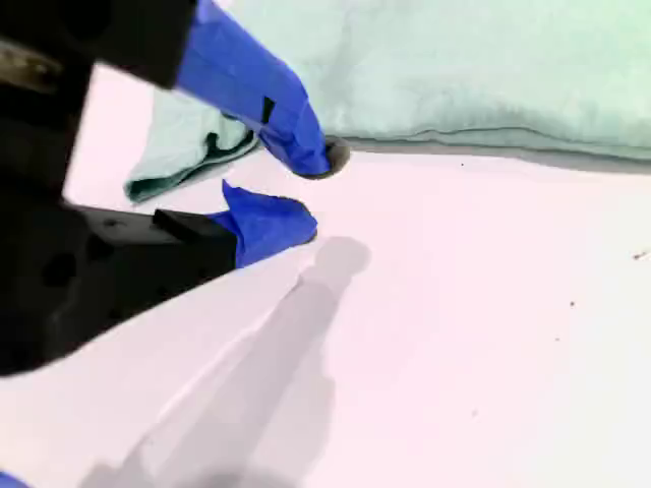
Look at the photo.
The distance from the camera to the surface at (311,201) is 19.1 cm.
